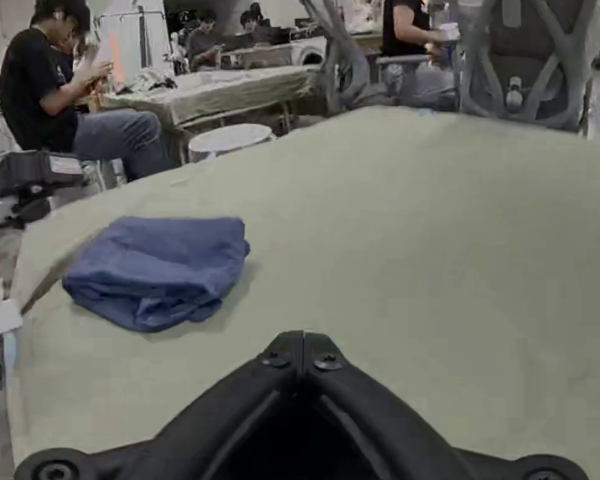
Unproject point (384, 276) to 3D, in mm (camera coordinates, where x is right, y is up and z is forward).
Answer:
(107, -48, 442)

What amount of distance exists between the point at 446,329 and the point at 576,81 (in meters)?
1.071

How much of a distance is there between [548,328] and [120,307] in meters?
0.498

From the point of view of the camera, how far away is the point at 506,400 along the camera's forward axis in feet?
0.856

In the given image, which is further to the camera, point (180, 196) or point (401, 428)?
point (180, 196)

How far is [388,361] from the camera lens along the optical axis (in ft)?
1.072

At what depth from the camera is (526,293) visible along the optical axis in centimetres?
36.6

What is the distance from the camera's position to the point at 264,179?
783 mm

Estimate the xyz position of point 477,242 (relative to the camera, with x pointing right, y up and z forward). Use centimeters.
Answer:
(25.6, -1.1, 47.2)

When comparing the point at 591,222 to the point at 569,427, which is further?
the point at 591,222

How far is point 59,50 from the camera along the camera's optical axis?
1.066 m

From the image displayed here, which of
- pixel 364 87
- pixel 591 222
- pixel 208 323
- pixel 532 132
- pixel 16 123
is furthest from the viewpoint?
pixel 364 87

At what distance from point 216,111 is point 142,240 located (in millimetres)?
1405

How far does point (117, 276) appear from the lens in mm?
393

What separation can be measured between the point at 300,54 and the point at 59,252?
2.592 m

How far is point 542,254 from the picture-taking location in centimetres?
42.0

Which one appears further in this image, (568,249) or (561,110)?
(561,110)

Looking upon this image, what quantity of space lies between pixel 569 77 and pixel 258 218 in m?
1.074

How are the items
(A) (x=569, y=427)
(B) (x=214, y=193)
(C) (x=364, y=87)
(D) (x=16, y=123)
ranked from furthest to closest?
(C) (x=364, y=87), (D) (x=16, y=123), (B) (x=214, y=193), (A) (x=569, y=427)

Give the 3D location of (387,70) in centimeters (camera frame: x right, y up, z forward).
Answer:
(40.2, 76.1, 144.1)

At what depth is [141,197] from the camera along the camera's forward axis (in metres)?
0.775

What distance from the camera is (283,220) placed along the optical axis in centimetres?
59.8

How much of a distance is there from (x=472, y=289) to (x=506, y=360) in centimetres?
11.4
